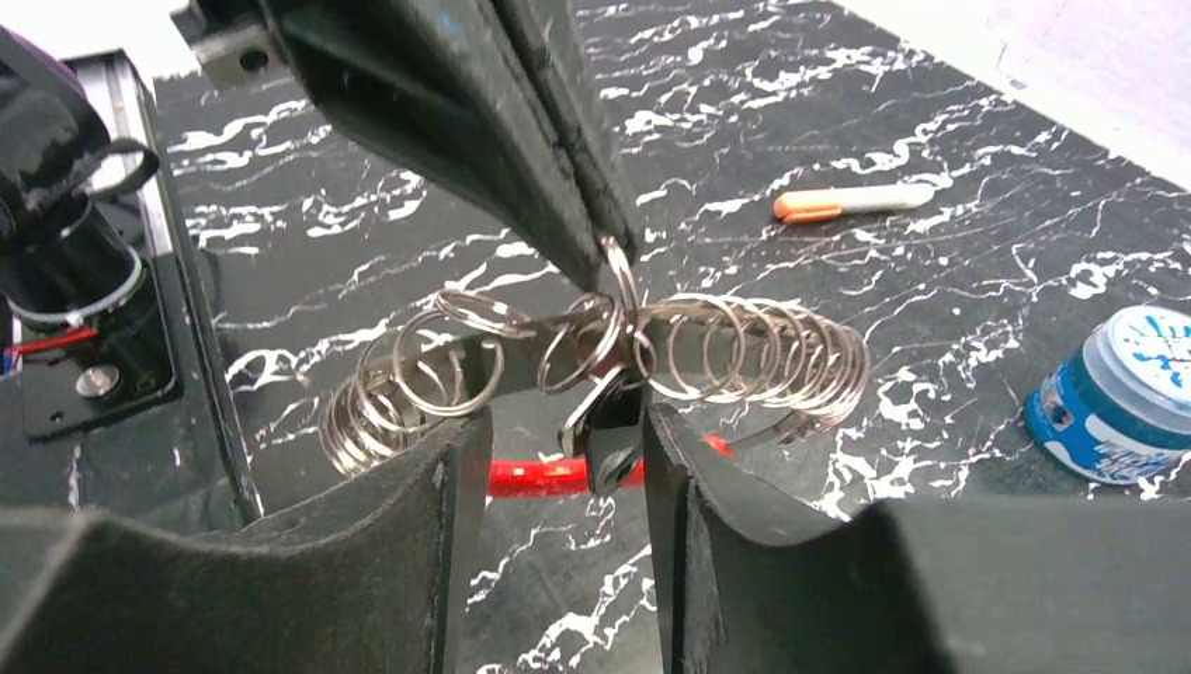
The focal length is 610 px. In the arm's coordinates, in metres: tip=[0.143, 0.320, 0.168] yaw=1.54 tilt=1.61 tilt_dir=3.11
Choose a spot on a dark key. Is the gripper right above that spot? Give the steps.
Dark key: at (607, 423)
Where the gripper would land: (564, 415)
Error right in the picture ~ 0.010 m
Error up in the picture ~ -0.005 m
Picture right, in the arm's axes = (cos(yaw), sin(yaw)) = (cos(1.54), sin(1.54)) = (0.031, 1.000)
Picture up, in the arm's axes = (-sin(yaw), cos(yaw)) = (-1.000, 0.031)
Move = error right * picture right + error up * picture up = 0.010 * (0.031, 1.000) + (-0.005) * (-1.000, 0.031) = (0.005, 0.010) m
New position = tip + move = (0.143, 0.320) + (0.005, 0.010) = (0.148, 0.330) m
Distance to move = sqrt(0.005**2 + 0.010**2) = 0.011 m
Lined up (within 0.02 m)? 0.011 < 0.02, so yes
